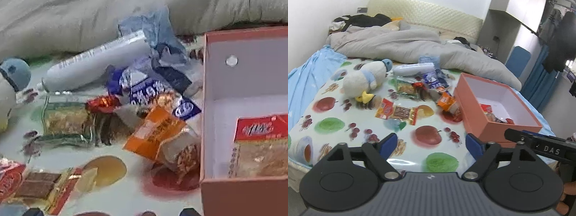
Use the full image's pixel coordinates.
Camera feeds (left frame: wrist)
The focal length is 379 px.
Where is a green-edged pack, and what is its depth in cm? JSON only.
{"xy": [68, 122], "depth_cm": 62.7}
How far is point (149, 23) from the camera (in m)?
0.799
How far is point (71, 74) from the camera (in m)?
0.716
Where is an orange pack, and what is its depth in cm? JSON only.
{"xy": [162, 132], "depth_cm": 49.0}
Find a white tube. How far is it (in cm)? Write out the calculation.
Position in the image: (95, 60)
Opposite edges: (42, 85), (147, 43)
Size in pixels = √((147 - 42)² + (85 - 43)²) = 113 px
Real size ≈ 21.9 cm
Distance from the camera = focal length · real size / size in pixels = 379 · 21.9 / 113 = 73.5 cm
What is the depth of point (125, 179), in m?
0.500
